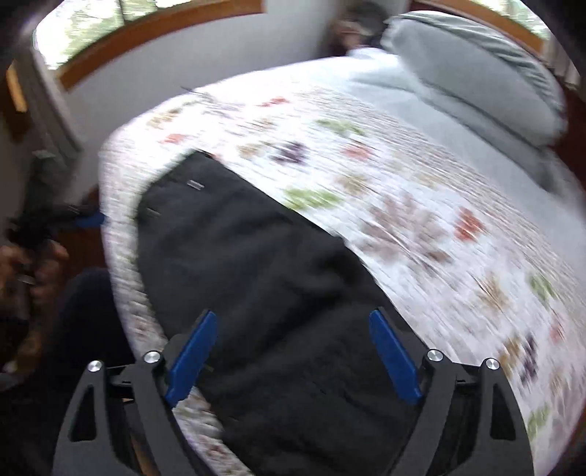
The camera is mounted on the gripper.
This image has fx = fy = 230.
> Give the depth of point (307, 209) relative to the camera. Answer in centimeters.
36.4 centimetres
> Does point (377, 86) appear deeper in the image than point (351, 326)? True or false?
true
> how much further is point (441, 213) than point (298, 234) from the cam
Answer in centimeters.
7.6 centimetres
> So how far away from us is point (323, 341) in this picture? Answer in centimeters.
23.8 centimetres
